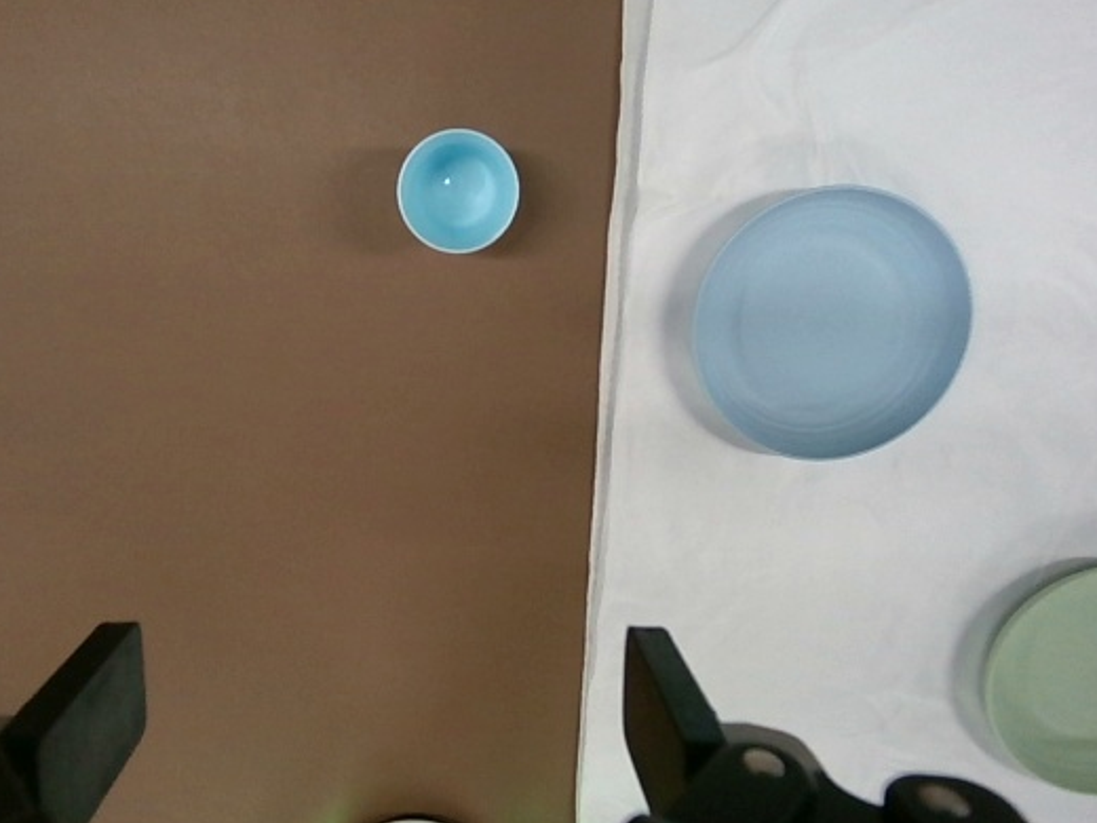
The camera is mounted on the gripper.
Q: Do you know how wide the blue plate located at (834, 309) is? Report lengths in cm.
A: 19.8 cm
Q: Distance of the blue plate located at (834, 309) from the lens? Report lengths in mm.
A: 596 mm
